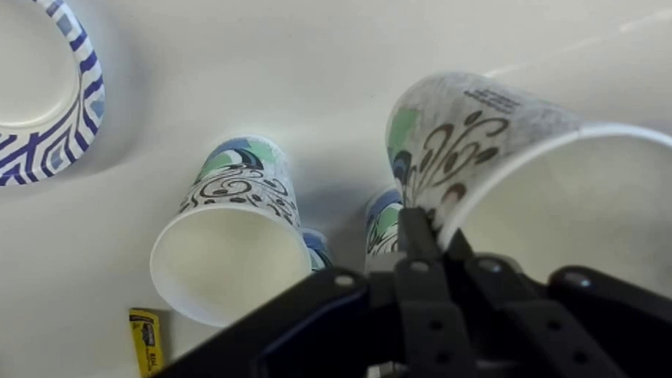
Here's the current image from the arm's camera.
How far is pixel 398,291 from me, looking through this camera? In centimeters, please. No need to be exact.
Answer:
Approx. 12 cm.
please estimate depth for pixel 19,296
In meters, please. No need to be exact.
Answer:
Approx. 0.44 m.
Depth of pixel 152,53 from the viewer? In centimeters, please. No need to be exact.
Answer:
Approx. 34 cm.
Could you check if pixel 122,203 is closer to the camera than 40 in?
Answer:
Yes.
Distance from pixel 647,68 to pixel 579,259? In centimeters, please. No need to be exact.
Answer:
Approx. 25 cm.
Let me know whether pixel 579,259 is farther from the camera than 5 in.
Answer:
Yes.
